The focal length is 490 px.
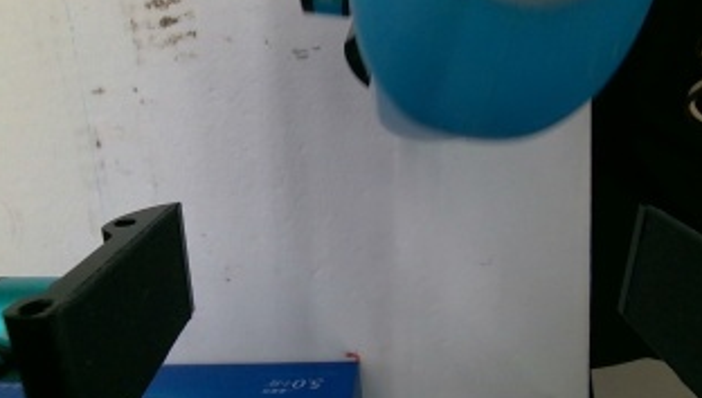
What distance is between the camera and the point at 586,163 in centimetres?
27.9

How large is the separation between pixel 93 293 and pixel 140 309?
0.54 inches

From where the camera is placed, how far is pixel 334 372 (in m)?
0.29

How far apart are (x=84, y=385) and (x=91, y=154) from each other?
10.76 inches

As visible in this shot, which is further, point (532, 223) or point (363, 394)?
point (363, 394)

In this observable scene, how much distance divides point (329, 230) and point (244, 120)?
0.273 feet

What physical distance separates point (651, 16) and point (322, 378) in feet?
1.15

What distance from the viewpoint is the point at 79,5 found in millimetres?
294

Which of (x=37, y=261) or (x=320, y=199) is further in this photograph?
(x=37, y=261)

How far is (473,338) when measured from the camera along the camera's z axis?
0.30 metres

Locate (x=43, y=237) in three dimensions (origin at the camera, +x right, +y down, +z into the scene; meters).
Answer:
(-0.197, 0.025, 0.317)

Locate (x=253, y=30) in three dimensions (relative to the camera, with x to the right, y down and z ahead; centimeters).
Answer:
(-5.6, -9.7, 28.6)

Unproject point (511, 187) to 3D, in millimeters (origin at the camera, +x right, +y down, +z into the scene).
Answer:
(94, -6, 285)

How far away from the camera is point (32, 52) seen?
0.988ft

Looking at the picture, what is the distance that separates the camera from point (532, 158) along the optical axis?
28.1 cm

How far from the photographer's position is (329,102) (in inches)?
11.33

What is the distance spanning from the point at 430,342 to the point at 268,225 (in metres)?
0.12

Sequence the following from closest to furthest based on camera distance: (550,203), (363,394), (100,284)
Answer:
1. (100,284)
2. (550,203)
3. (363,394)

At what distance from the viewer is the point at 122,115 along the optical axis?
301mm

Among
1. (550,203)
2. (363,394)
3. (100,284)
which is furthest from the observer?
(363,394)

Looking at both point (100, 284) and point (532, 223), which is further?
point (532, 223)

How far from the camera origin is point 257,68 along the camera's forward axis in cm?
28.9

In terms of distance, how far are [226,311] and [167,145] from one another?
0.360ft
